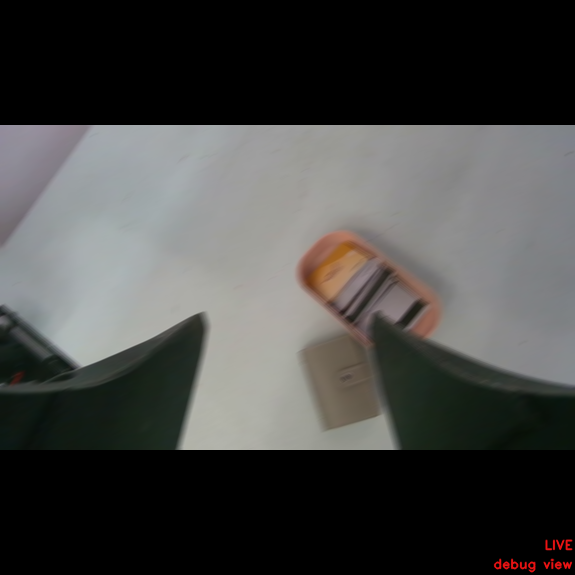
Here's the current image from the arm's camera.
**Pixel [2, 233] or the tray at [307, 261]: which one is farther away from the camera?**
Pixel [2, 233] is the more distant one.

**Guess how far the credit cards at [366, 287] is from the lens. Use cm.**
The camera is 38.8 cm from the credit cards at [366, 287].

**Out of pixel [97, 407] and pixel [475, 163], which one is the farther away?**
That would be pixel [475, 163].

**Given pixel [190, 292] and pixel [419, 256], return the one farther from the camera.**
Pixel [190, 292] is the farther one.

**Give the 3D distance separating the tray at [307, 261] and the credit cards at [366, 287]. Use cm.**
I get 9.0 cm.

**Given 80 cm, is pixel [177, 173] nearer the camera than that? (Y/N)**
Y

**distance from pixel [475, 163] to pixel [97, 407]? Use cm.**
Straight line: 53.3 cm.

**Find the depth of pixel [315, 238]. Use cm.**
About 46.2 cm from the camera.

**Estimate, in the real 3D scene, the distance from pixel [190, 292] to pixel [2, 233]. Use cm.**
It comes to 56.6 cm.

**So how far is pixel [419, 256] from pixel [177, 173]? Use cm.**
Close to 48.0 cm.

